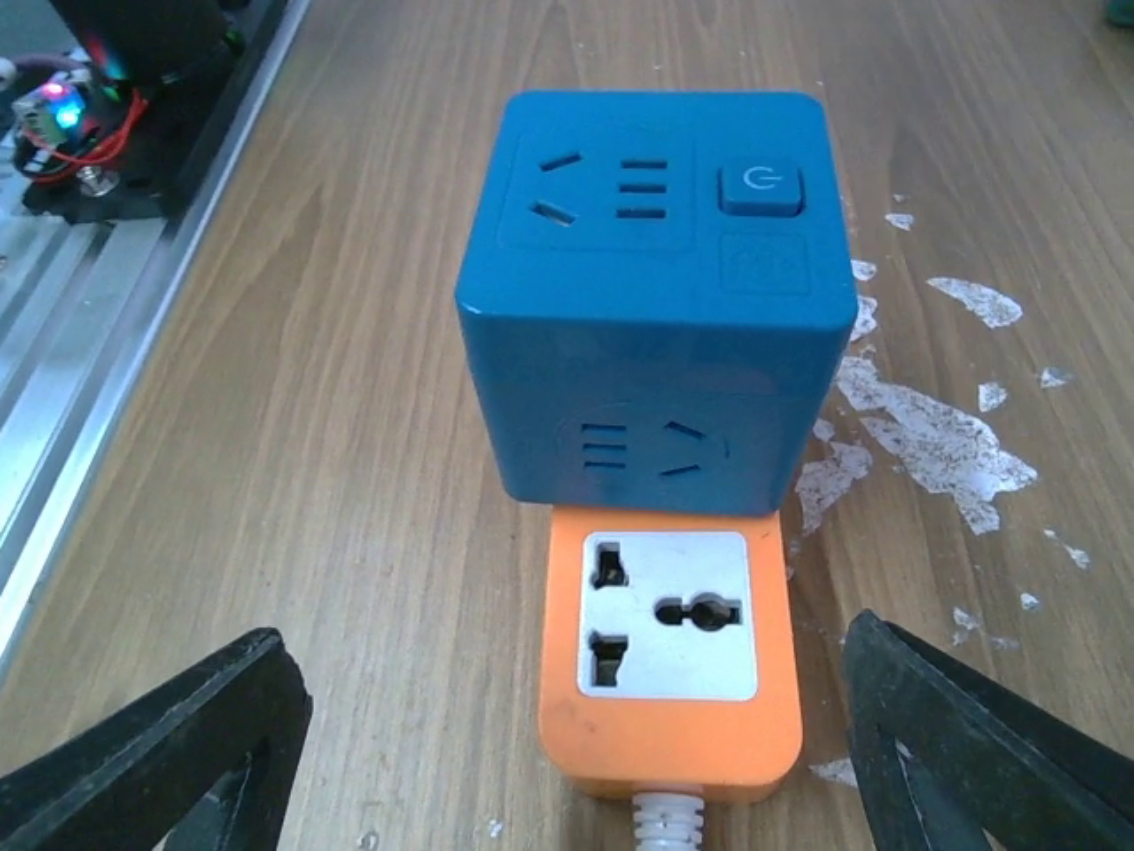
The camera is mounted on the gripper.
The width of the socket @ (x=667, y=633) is 34 millimetres.
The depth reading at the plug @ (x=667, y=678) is 130 millimetres.
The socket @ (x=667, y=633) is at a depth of 135 millimetres.
